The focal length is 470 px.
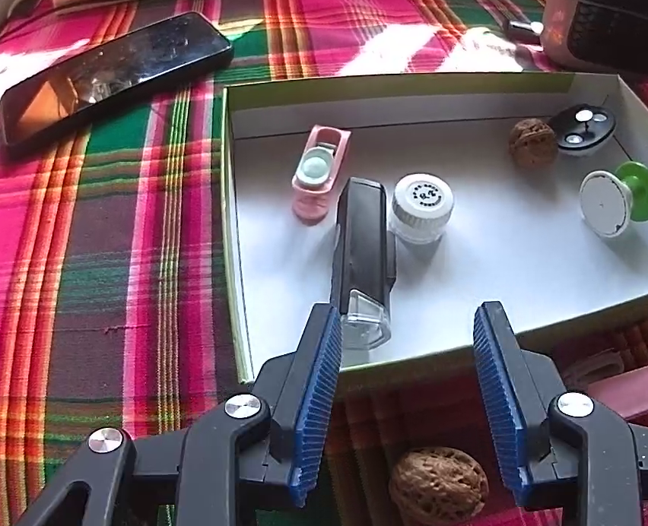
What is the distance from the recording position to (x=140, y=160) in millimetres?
234

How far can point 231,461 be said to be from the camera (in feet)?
0.236

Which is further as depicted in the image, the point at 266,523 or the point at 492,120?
the point at 492,120

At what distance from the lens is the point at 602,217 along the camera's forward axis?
0.203 meters

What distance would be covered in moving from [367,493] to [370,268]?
0.082 m

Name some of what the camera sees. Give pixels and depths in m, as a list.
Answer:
- black round disc (586, 129): 0.228 m
- shallow box (254, 106): 0.225 m

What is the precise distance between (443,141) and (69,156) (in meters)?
0.213

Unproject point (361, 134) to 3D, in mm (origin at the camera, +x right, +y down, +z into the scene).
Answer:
(19, -69, 244)

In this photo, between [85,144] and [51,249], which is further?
[85,144]

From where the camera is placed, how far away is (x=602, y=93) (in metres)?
0.248

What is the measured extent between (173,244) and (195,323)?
42 millimetres

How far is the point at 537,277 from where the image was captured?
0.653ft

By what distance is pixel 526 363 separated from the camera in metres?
0.091

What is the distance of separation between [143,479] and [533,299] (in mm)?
174

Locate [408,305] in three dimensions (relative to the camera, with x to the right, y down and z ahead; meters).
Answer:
(0.034, 0.018, 0.192)

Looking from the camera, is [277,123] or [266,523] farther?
[277,123]

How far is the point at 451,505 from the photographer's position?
0.414ft

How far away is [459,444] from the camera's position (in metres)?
0.161
